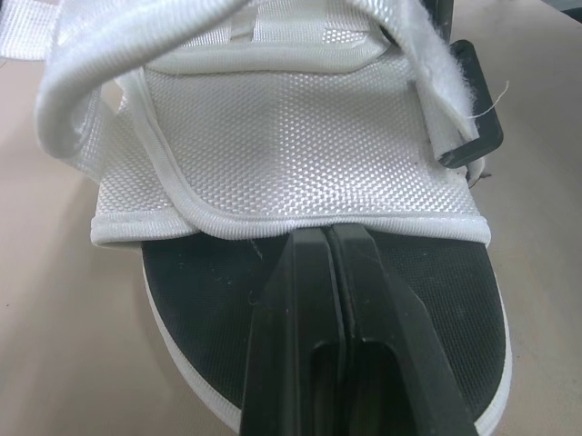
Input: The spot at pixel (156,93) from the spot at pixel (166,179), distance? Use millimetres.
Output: 32
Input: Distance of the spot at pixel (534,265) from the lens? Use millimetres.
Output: 104
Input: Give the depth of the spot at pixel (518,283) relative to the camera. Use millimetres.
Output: 101
